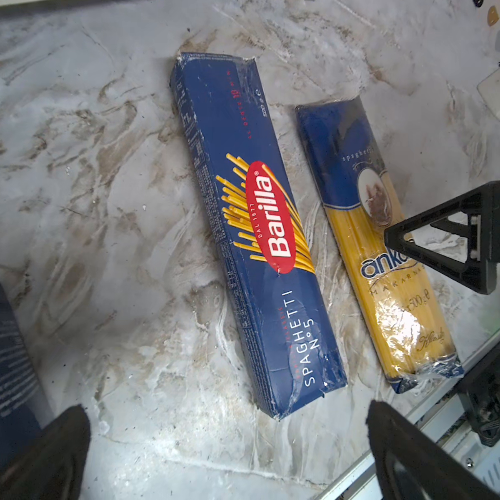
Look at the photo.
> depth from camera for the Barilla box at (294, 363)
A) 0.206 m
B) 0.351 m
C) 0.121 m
A) 0.206 m
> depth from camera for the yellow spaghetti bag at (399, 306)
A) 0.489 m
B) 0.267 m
B) 0.267 m
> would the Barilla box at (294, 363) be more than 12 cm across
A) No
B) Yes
A) No
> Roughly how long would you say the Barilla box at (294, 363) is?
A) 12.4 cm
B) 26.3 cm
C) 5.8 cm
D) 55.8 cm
B) 26.3 cm
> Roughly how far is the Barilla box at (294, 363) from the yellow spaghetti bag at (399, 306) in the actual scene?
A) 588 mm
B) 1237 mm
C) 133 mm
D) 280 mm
C) 133 mm
